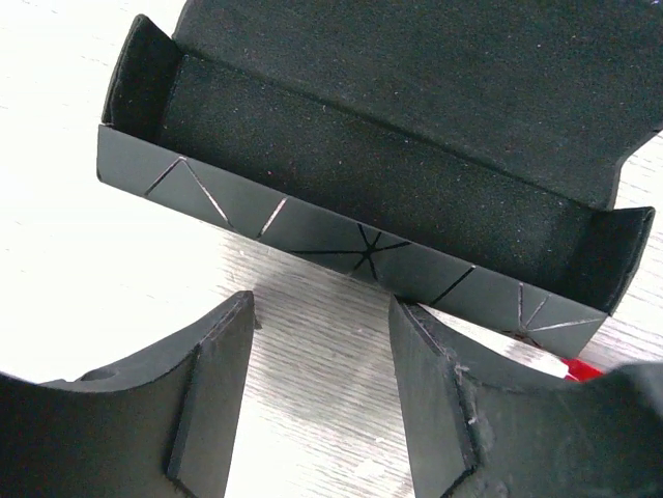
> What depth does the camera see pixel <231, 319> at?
11.7 cm.
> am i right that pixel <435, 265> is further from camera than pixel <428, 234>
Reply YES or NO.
NO.
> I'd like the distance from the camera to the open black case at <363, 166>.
14.4 cm.
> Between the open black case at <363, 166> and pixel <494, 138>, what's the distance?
4.6 cm.
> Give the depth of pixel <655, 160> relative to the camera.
14.3 cm.
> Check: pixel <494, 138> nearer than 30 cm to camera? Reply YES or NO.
YES.
